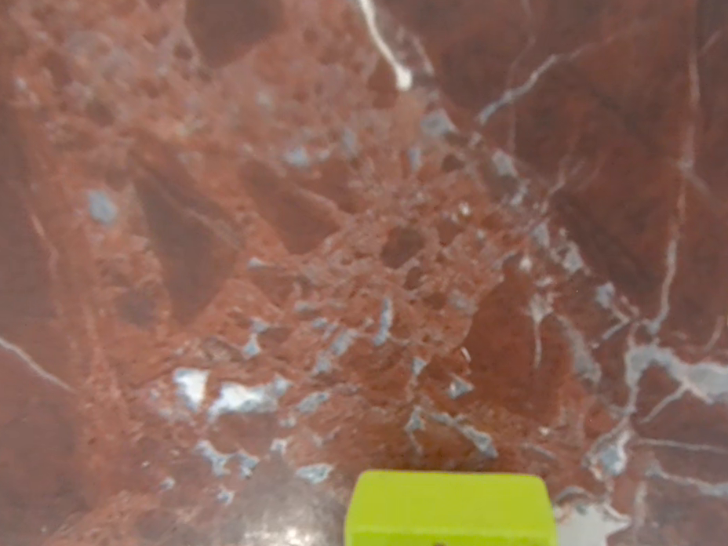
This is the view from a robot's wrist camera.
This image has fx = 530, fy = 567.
The camera is separated from the point at 540,537 by 2.8 in.
Judging by eye, the point at 259,83 is 3.5 in from the camera.
The point at 176,169 is at a depth of 3.6 in.
Seen from the camera, the point at 96,451 lies at a depth of 3.9 in.
